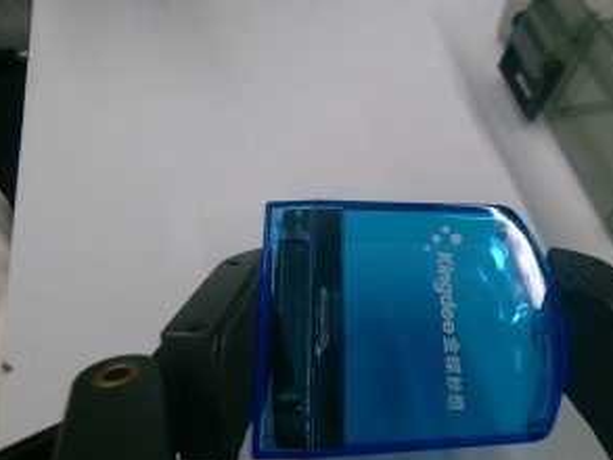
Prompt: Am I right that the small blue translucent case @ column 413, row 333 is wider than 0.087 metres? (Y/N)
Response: N.

